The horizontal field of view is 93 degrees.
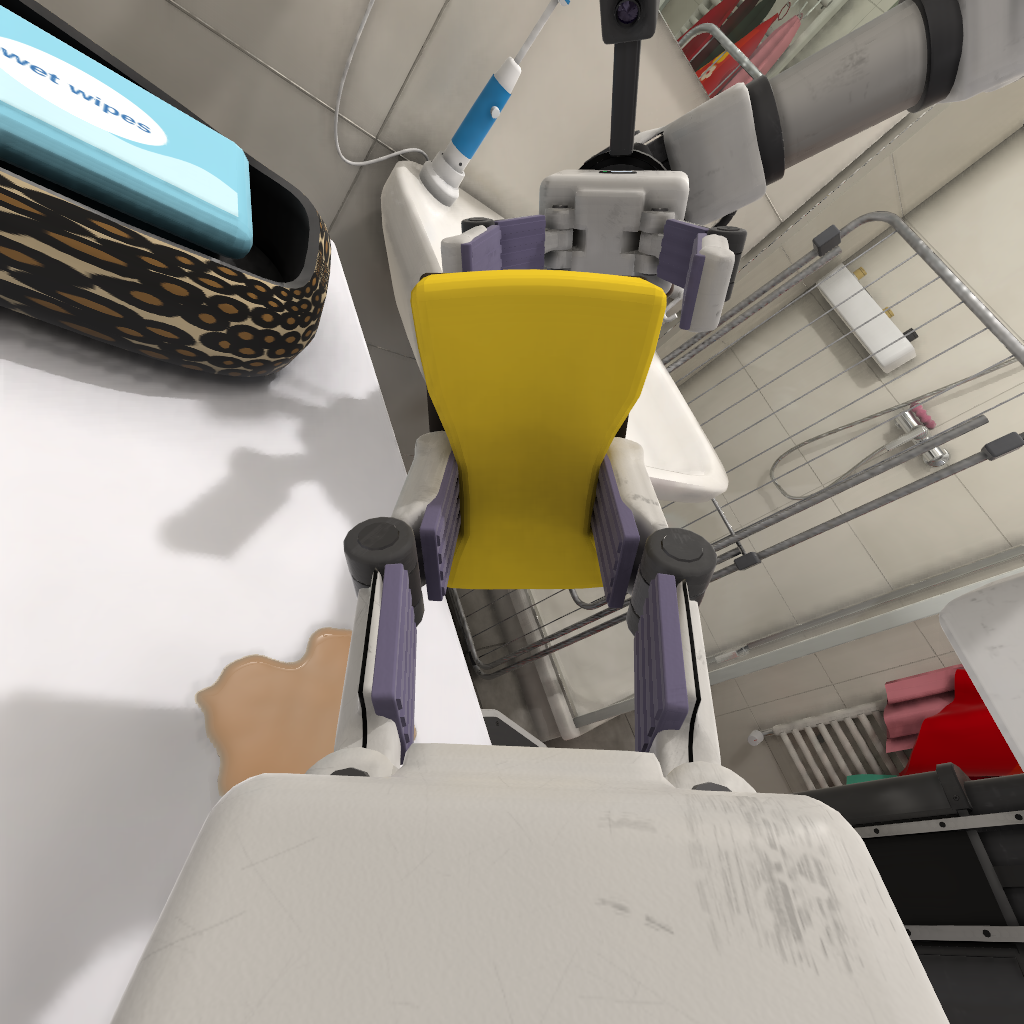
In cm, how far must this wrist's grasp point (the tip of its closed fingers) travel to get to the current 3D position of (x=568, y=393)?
3.1

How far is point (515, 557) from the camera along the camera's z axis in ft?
0.486

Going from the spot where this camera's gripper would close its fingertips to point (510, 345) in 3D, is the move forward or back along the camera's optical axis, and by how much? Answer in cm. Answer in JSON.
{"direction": "back", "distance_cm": 2.2}

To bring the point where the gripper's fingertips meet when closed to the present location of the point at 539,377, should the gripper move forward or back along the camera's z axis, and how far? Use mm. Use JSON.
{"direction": "back", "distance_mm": 18}

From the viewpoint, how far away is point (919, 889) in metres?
0.462

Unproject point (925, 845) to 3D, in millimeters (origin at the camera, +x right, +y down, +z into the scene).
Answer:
(411, 331, 479)

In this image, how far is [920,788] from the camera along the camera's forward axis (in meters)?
0.512

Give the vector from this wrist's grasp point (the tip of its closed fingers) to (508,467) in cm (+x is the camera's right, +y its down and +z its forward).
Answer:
(-0.5, -0.8, -0.5)

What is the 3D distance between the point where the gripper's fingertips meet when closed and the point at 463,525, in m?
0.020

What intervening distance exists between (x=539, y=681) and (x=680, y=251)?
1297mm

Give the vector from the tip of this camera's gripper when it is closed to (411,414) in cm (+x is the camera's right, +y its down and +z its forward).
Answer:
(-23.4, -21.9, 96.5)

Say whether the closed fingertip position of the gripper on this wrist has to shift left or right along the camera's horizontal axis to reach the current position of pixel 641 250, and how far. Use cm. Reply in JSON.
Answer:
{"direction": "right", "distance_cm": 5.9}

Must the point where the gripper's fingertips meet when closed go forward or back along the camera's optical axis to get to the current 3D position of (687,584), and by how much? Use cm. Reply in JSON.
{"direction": "back", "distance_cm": 3.8}

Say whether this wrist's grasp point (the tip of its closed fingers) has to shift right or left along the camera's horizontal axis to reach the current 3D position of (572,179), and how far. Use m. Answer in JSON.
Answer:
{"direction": "right", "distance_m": 0.025}

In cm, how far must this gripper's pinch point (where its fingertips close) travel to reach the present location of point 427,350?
4.7

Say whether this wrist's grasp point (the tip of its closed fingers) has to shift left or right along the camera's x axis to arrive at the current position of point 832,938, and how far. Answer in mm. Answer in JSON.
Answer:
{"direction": "right", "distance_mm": 24}

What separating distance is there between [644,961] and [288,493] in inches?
9.59

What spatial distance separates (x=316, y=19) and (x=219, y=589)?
1.958ft

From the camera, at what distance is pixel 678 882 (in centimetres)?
4.6

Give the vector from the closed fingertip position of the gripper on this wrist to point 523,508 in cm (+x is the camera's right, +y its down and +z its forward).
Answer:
(-0.1, 0.3, 0.3)
